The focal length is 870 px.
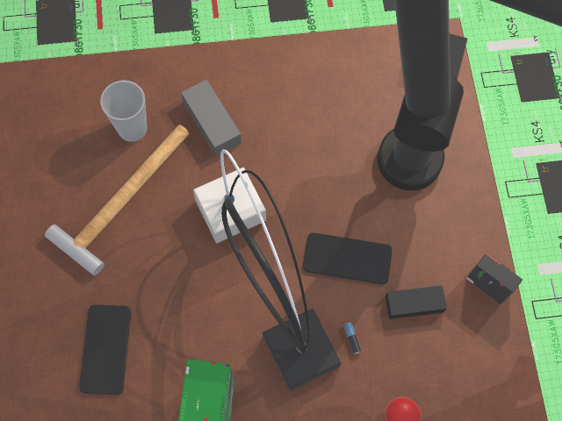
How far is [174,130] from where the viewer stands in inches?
60.22

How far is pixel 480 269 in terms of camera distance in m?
1.394

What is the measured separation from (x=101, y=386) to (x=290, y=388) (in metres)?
0.304

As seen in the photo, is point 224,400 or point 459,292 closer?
point 224,400

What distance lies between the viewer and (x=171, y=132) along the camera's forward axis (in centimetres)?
152.9

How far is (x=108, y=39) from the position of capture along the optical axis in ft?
8.162

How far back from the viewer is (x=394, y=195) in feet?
4.977

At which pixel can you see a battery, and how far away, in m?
(352,338), 1.417 m

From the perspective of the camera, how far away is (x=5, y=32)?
2.492 metres

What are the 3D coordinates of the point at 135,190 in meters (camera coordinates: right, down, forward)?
(-0.250, -0.034, 1.494)

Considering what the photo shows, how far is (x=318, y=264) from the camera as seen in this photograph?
1464 mm

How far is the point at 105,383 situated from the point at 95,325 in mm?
97

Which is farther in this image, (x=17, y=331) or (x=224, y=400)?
(x=17, y=331)

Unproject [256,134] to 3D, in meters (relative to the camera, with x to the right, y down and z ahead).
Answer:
(-0.043, -0.136, 1.552)

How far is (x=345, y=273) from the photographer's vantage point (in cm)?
146.0

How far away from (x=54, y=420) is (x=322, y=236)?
0.529 metres

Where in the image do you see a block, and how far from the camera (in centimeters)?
(211, 117), 151.7 centimeters

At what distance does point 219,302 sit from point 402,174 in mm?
381
